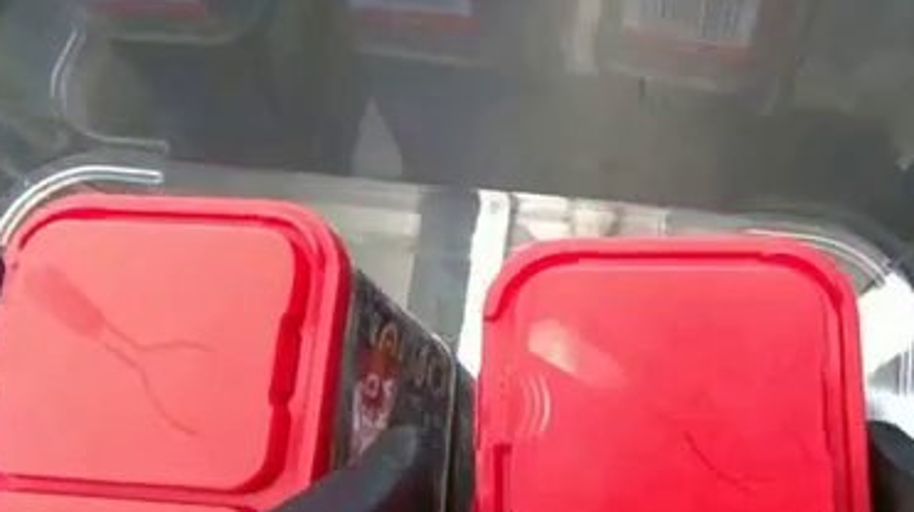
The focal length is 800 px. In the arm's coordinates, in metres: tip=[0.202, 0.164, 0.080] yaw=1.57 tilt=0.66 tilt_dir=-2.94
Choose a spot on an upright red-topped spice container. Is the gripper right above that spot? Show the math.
Upright red-topped spice container: pixel (673, 459)
Spot straight below the gripper: (640, 470)
Offset right in the picture ≈ 0.005 m
Offset up in the picture ≈ -0.001 m
Picture right, in the arm's axes = (cos(yaw), sin(yaw)) = (cos(1.57), sin(1.57)) = (0.001, 1.000)
Picture up, in the arm's axes = (-sin(yaw), cos(yaw)) = (-1.000, 0.001)
Move = offset right × picture right + offset up × picture up = 0.005 × (0.001, 1.000) + (-0.001) × (-1.000, 0.001) = (0.001, 0.005) m
Goal = tip + move = (0.202, 0.164) + (0.001, 0.005) = (0.203, 0.169) m
Length of the move = √(0.001² + 0.005²) = 0.005 m
Lined up (within 0.02 m)? 0.005 < 0.02, so yes
